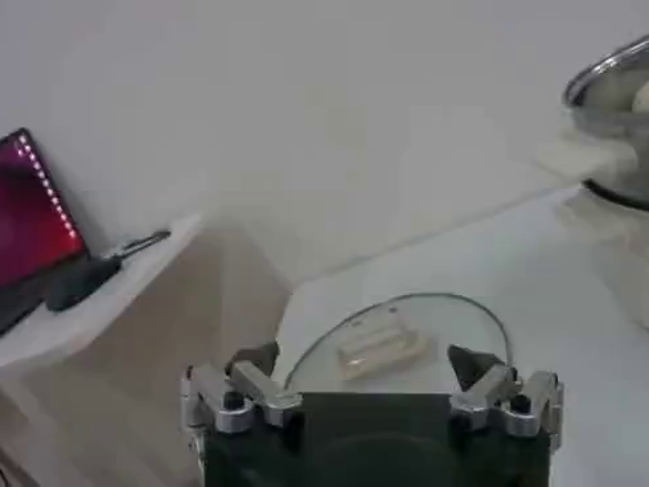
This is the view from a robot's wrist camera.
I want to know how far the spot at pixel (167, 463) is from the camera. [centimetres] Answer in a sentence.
The spot at pixel (167, 463) sits about 114.1 centimeters away.

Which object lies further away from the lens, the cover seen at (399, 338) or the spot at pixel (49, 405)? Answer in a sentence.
The spot at pixel (49, 405) is the farther one.

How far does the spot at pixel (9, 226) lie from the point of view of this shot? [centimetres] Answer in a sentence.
I'd say 85.5 centimeters.

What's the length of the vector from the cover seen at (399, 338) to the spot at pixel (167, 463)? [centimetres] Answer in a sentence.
The distance is about 93.7 centimeters.

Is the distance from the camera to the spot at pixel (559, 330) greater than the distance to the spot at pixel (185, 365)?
Nope.

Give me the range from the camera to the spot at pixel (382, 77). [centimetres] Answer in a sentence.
The camera is 67.3 centimeters from the spot at pixel (382, 77).

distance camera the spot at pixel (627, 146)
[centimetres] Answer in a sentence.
I'd estimate 28.3 centimeters.

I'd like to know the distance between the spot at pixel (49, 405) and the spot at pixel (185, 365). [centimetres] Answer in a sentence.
I get 41.0 centimeters.

